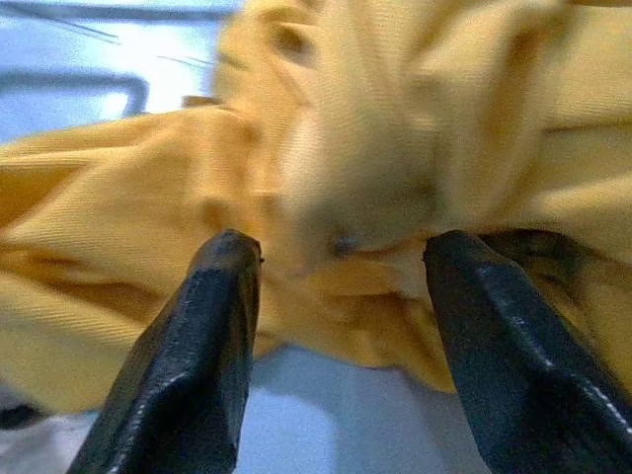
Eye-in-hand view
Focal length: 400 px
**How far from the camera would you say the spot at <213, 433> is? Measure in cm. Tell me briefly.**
It's 6.3 cm away.

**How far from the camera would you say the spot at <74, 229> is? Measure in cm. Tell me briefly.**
It's 10.9 cm away.

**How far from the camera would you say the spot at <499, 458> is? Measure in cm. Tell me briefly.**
It's 6.6 cm away.

